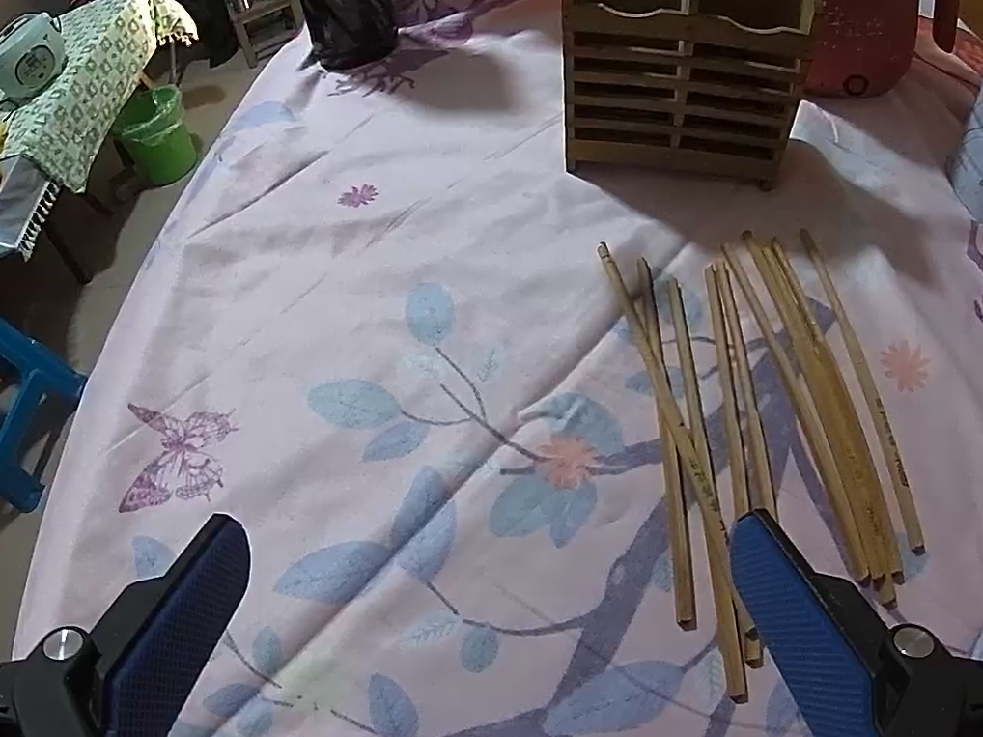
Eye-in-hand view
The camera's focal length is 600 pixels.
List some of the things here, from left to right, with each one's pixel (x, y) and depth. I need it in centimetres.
green trash bin: [151, 127]; 145.3 cm
wooden chopstick: [684, 594]; 22.6 cm
wooden chopstick: [701, 481]; 25.3 cm
wooden chopstick: [729, 623]; 21.6 cm
wooden chopstick: [752, 650]; 20.7 cm
wooden chopstick: [762, 492]; 24.4 cm
wooden chopstick: [809, 422]; 26.2 cm
wooden chopstick: [863, 483]; 24.2 cm

